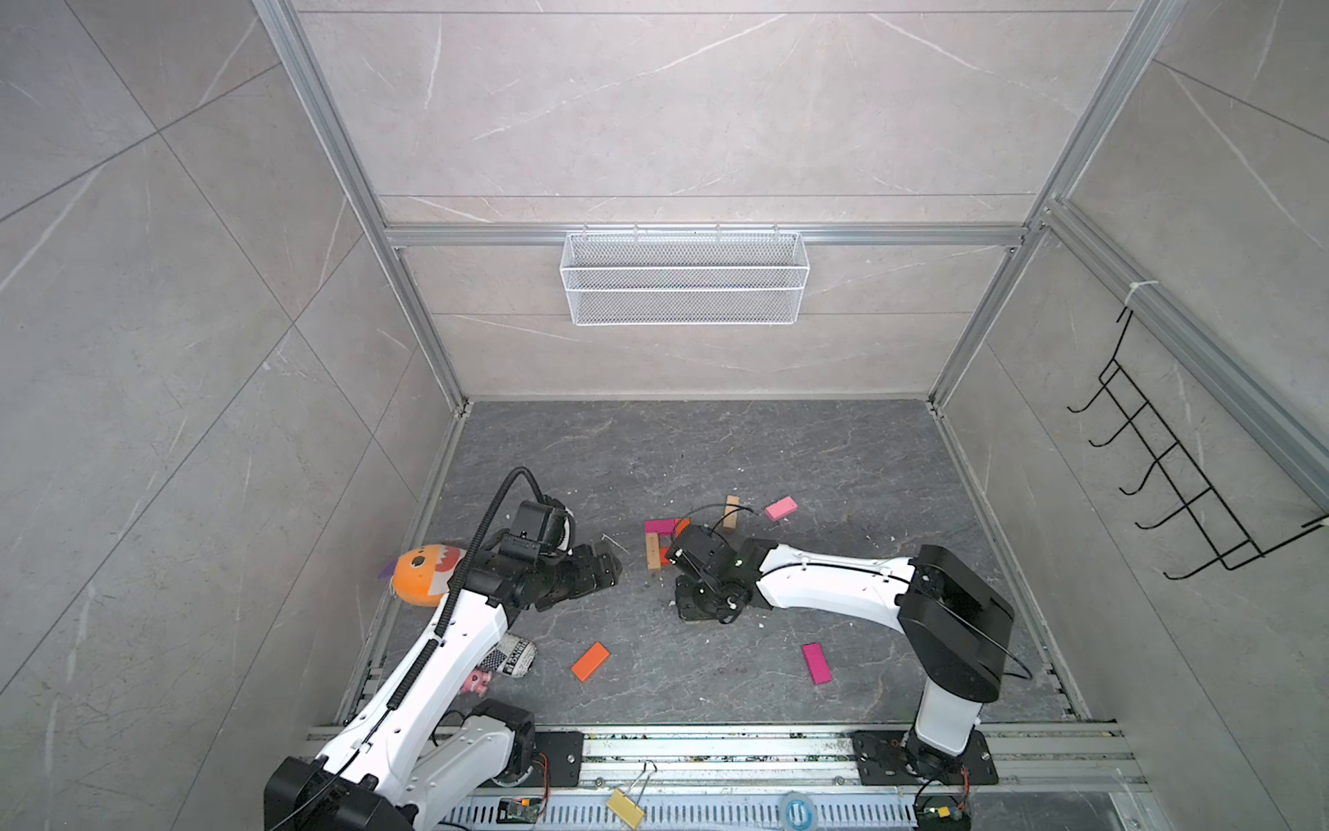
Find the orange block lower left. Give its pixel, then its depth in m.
(597, 654), 0.840 m
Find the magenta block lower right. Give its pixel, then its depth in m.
(820, 674), 0.830 m
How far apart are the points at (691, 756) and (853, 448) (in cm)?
70.6
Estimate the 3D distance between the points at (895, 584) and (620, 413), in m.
0.82
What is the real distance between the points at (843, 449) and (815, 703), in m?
0.54
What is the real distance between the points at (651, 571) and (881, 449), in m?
0.59
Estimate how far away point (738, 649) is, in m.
0.86
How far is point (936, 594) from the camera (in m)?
0.53
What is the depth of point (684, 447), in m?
1.14
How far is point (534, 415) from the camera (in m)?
1.20
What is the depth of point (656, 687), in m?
0.82
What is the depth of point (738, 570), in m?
0.64
